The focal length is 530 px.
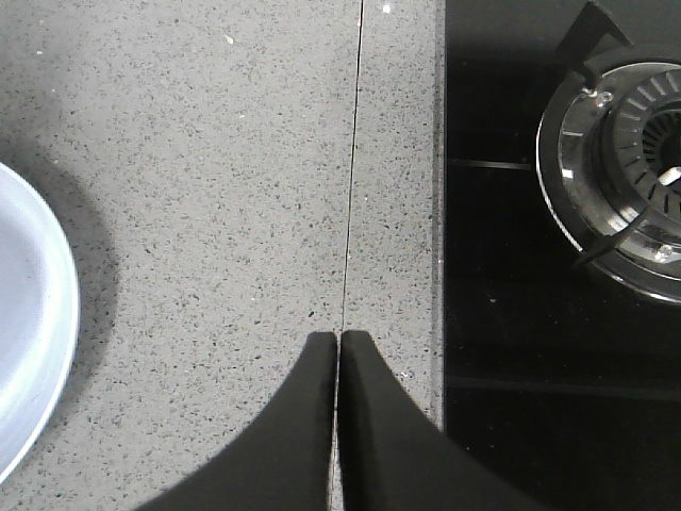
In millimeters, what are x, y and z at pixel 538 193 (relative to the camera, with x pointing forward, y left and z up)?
(341, -126, 30)

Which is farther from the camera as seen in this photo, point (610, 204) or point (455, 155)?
point (455, 155)

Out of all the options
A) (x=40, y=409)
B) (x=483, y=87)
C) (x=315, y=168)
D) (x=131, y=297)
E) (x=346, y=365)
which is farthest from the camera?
(x=483, y=87)

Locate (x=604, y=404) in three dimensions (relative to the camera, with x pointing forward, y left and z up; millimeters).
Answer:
(300, -148, -93)

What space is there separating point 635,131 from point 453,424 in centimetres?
20.4

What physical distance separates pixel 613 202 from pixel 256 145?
0.225 m

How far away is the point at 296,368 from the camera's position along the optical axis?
96 mm

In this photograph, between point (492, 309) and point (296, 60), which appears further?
point (296, 60)

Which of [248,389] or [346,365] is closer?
[346,365]

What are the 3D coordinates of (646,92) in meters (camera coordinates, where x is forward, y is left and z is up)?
(0.329, -0.187, 0.091)

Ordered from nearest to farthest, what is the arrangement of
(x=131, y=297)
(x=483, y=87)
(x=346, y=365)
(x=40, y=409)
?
(x=346, y=365) < (x=40, y=409) < (x=131, y=297) < (x=483, y=87)

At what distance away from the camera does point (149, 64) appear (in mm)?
364

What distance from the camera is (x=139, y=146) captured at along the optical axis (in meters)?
0.343

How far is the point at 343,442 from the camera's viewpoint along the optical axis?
10.5 cm

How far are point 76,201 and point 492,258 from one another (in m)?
0.260

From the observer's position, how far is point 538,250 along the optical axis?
1.081 ft

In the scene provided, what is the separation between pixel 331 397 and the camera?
90 millimetres

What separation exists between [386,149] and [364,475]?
0.982 ft

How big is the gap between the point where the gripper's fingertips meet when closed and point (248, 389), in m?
0.193

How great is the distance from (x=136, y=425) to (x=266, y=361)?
0.250 feet

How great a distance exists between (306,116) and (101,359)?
0.644ft

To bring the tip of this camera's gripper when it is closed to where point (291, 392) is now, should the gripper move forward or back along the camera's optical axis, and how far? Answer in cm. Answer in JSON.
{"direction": "back", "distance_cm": 3.2}

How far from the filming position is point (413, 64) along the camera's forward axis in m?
0.374

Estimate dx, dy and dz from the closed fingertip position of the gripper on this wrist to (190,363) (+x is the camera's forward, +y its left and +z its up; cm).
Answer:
(18.0, 8.6, -4.1)

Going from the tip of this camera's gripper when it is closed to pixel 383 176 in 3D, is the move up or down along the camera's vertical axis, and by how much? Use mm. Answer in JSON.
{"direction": "up", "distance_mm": 71}

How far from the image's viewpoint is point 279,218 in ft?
1.088

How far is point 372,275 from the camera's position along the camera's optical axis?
32.2cm
